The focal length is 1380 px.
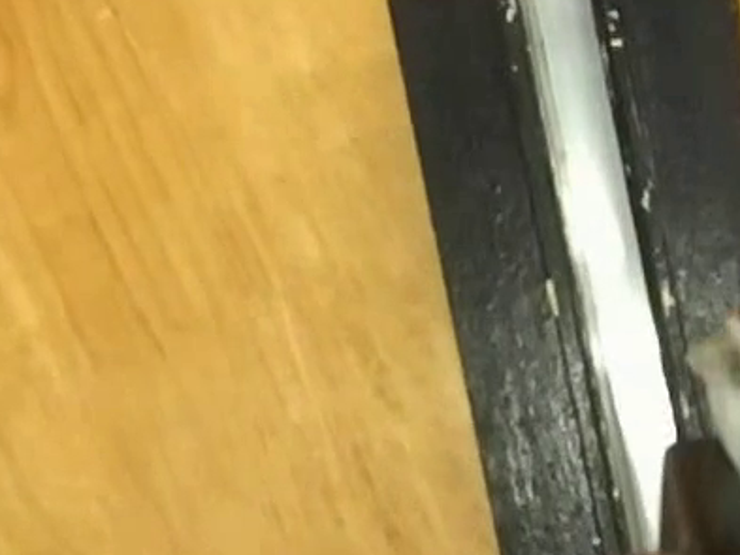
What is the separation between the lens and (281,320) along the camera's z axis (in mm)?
354

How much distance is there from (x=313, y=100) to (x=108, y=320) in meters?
0.080

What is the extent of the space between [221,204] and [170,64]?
0.122 feet

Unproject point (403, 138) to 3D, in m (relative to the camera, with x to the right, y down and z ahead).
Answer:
(0.009, -0.034, 0.343)

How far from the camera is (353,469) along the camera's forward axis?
34.9 cm

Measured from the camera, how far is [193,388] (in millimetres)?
363

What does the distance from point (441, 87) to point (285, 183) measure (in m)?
0.081

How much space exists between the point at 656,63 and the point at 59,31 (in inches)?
6.75

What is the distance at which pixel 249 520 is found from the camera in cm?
35.9

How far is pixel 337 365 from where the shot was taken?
350mm

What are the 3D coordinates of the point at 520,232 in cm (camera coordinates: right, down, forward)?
(3.0, -0.9, 27.6)

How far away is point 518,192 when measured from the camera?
0.276 m

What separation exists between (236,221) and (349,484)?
0.238 feet

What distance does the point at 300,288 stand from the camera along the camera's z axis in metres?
0.352

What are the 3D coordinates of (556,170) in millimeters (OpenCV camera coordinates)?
(37, -21, 274)

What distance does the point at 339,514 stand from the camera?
1.151 feet

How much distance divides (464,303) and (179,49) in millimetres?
122

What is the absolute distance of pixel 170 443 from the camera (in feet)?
1.199
